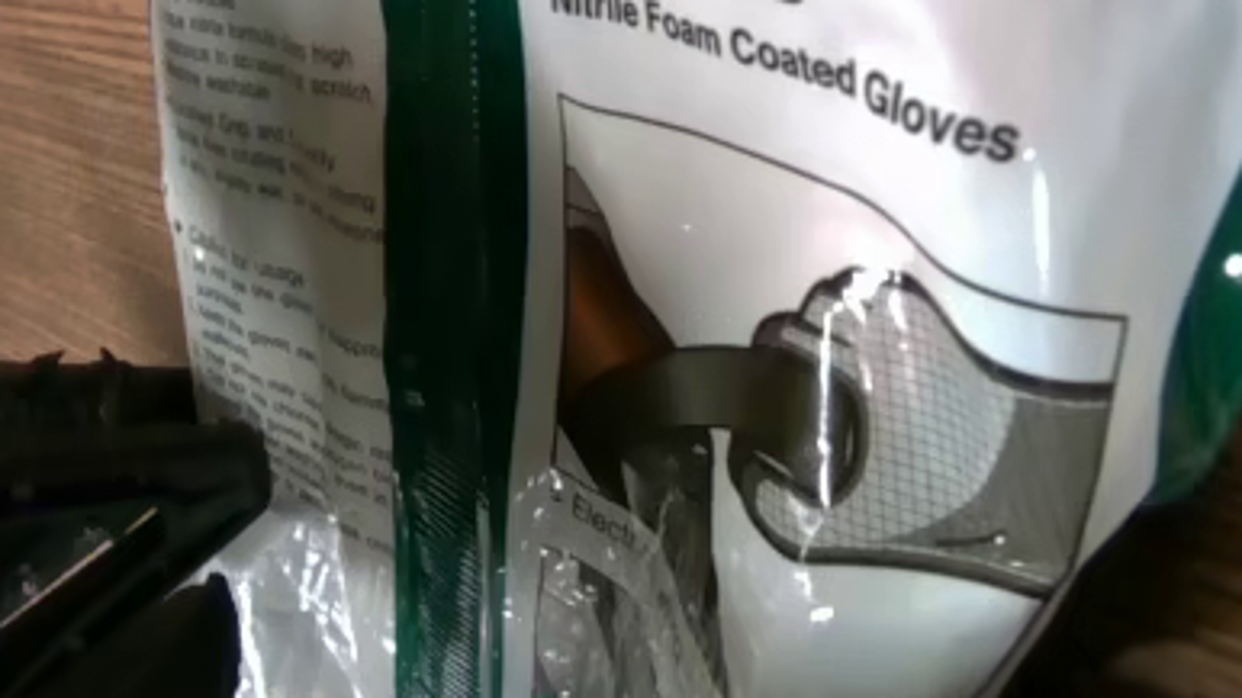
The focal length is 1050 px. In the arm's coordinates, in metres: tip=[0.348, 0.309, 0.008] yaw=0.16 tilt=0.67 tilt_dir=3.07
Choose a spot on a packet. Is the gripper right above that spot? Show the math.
Packet: pixel (815, 49)
Where the gripper would land: (583, 621)
Error right in the picture ≈ 0.022 m
Error up in the picture ≈ 0.054 m
Picture right, in the arm's axes = (cos(yaw), sin(yaw)) = (cos(0.16), sin(0.16)) = (0.987, 0.159)
Picture up, in the arm's axes = (-sin(yaw), cos(yaw)) = (-0.159, 0.987)
Move = error right * picture right + error up * picture up = 0.022 * (0.987, 0.159) + 0.054 * (-0.159, 0.987) = (0.013, 0.057) m
Target = tip + move = (0.348, 0.309) + (0.013, 0.057) = (0.361, 0.366) m
Distance to move = sqrt(0.013^2 + 0.057^2) = 0.058 m
Lined up (within 0.02 m)? 0.058 >= 0.02, so no
